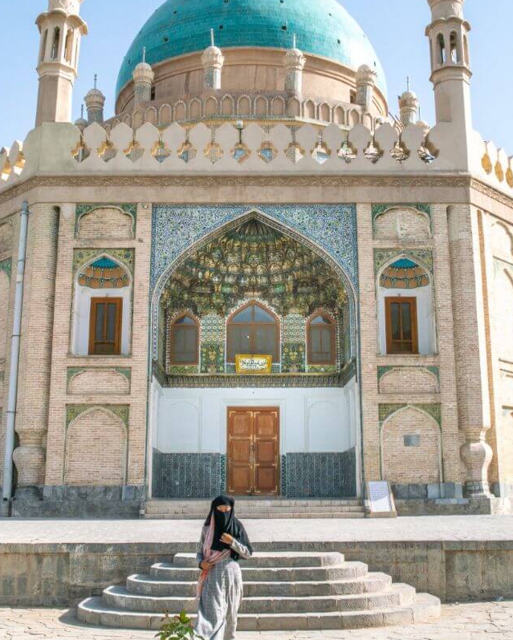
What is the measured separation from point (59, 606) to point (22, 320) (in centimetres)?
605

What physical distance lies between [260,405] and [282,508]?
104 inches

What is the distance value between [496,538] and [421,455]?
4.89 m

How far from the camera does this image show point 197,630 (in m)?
4.50

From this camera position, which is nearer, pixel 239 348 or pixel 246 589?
pixel 246 589

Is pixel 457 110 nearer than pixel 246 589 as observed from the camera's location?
No

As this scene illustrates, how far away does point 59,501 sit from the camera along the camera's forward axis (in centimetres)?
1109

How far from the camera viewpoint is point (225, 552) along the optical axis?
4716mm

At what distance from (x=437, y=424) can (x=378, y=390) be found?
911mm

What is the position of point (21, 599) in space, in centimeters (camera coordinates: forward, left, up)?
(628, 175, -208)

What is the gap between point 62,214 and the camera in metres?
12.0

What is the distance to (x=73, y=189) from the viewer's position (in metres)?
12.1

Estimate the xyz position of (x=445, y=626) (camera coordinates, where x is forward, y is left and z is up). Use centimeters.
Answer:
(540, -120, -195)

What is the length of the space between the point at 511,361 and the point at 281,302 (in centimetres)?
371

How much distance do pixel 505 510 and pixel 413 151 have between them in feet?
17.1

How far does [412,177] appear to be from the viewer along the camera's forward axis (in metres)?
12.2

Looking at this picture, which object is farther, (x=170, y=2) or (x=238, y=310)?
(x=170, y=2)

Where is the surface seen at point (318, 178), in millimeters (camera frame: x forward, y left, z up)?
(12170, -904, 2071)

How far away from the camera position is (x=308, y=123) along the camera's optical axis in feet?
49.2

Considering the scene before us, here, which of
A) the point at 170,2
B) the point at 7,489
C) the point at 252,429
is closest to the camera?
the point at 7,489

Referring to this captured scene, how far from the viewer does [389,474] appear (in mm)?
11318

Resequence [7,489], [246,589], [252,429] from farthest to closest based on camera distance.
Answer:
1. [252,429]
2. [7,489]
3. [246,589]

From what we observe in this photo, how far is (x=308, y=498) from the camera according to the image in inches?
494
